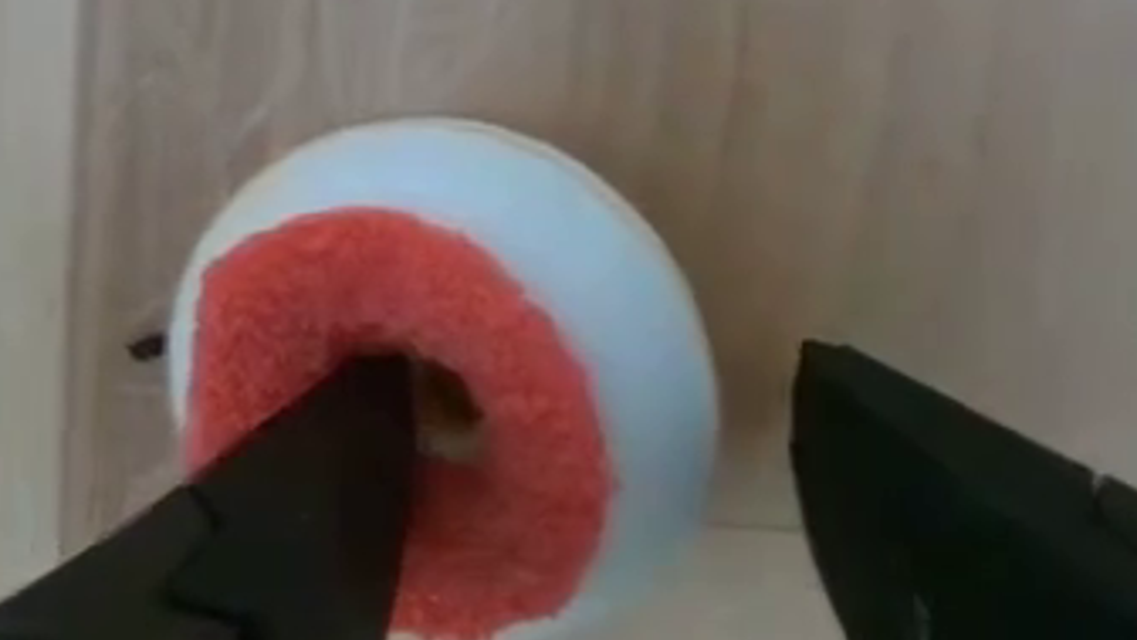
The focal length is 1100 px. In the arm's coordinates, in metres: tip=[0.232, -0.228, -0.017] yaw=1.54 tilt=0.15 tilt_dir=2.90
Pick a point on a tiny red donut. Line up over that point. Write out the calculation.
Tiny red donut: at (448, 377)
Where the gripper would land: (587, 376)
Error right in the image ≈ -0.014 m
Error up in the image ≈ 0.006 m
Image right, in the arm's axes = (cos(yaw), sin(yaw)) = (cos(1.54), sin(1.54)) = (0.031, 1.000)
Image up, in the arm's axes = (-sin(yaw), cos(yaw)) = (-1.000, 0.031)
Move = error right * image right + error up * image up = -0.014 * (0.031, 1.000) + 0.006 * (-1.000, 0.031) = (-0.006, -0.014) m
New position = tip + move = (0.232, -0.228) + (-0.006, -0.014) = (0.226, -0.242) m
Distance to move = sqrt((-0.006)^2 + (-0.014)^2) = 0.015 m
Lined up already (within 0.02 m)? 0.015 < 0.02, so yes
